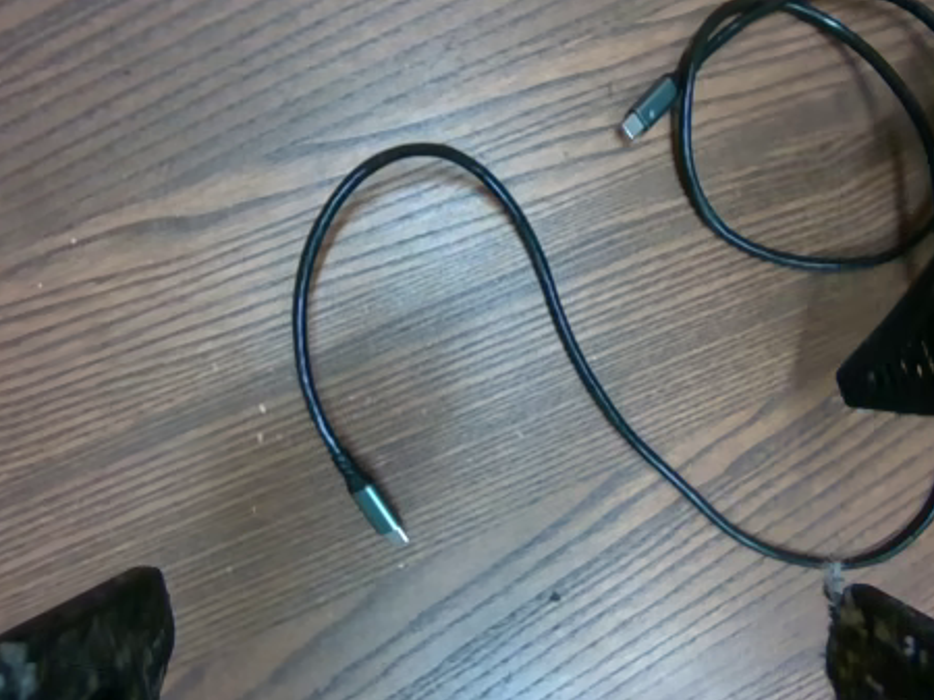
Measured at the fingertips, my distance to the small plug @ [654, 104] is twenty-three centimetres.
